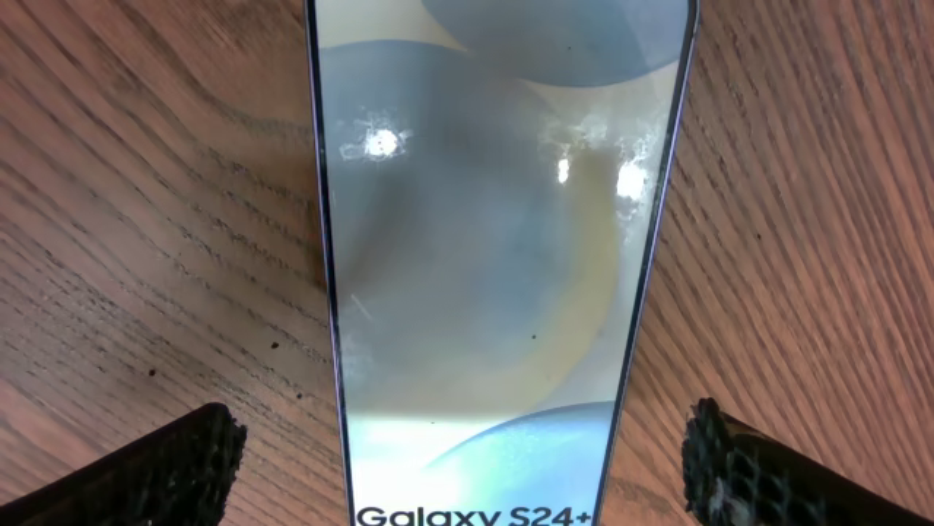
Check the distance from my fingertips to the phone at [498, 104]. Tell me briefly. Roughly 68 mm.
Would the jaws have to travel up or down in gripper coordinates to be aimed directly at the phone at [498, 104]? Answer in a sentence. Move up.
